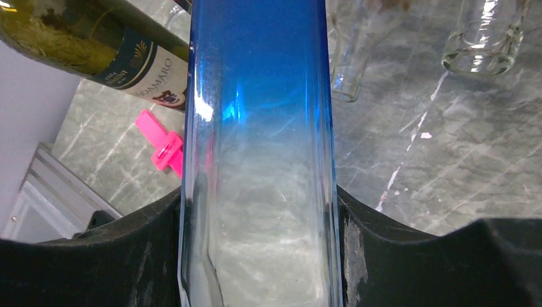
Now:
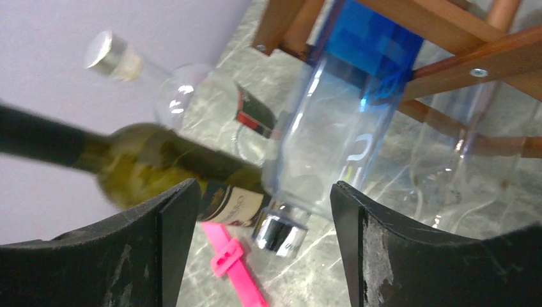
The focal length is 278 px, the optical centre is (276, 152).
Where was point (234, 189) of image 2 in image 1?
[159, 48]
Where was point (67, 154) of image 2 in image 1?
out of view
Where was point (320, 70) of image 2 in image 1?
out of view
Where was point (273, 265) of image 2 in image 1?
hidden
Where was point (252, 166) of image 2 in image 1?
[178, 37]
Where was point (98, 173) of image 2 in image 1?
out of view
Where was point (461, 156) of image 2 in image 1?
out of view
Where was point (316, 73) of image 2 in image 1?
out of view
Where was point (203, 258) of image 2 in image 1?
[143, 160]
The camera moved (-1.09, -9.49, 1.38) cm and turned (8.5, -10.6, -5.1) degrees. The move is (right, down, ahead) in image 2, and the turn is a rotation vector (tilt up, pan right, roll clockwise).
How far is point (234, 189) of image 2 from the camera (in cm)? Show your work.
Match in image 1: (159, 48)
Lens distortion: small
Corrected for the turn = (159, 48) rotated by (-8.5, 10.6, 5.1) degrees = (226, 90)
Shift in y = 90 - 189 = -99 px
Pixels from centre = 90 - 152 = -62 px
Depth = (focal length · move down - pixels from centre · move ahead) / shift = (278 · (-9.49) - (-62) · 1.38) / (-99) = (-2638.22 - (-85.56)) / (-99) = -2552.66 / (-99) = 25.8 cm
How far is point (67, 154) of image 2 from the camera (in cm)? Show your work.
Match in image 1: out of view, so can't triangulate
Depth by eye ≈ 16.8 cm
